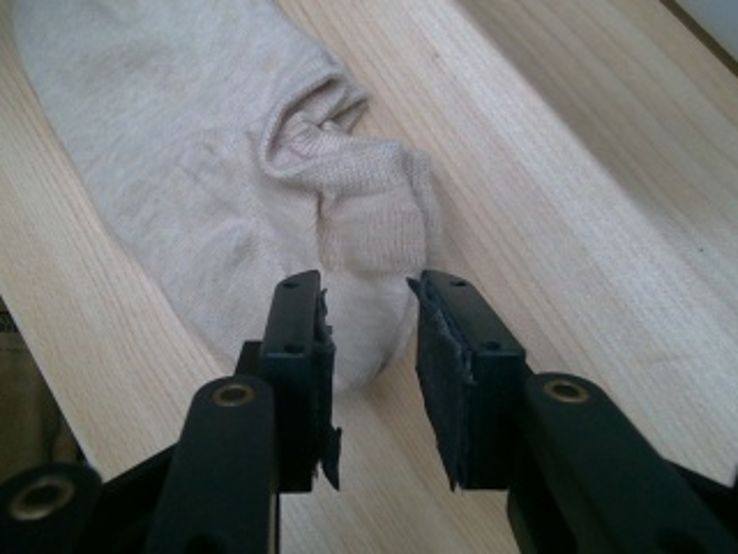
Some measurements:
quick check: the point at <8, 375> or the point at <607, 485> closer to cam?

the point at <607, 485>

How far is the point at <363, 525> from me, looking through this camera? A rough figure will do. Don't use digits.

one hundred thirty-nine millimetres

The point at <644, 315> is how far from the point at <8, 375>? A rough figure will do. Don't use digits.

two hundred nineteen millimetres

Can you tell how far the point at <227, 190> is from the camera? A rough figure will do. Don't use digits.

one hundred fifty-five millimetres

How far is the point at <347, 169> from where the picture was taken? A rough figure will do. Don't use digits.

one hundred forty-one millimetres

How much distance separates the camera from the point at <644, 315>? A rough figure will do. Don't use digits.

one hundred forty-three millimetres

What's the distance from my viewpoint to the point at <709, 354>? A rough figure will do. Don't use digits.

one hundred forty-one millimetres

